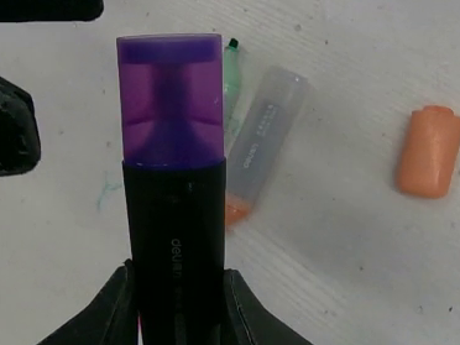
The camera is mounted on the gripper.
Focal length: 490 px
- How much jaw opening does the purple cap require? (in cm) Return JSON.
- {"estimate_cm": 2.5}
- What's the distance to the purple cap from the camera position? (in cm) Return JSON.
- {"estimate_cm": 11.4}
- Length of the straight line joining the purple cap near column 170, row 73 and the pale green pen near column 236, row 73? (in cm) Return JSON.
- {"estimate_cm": 16.4}
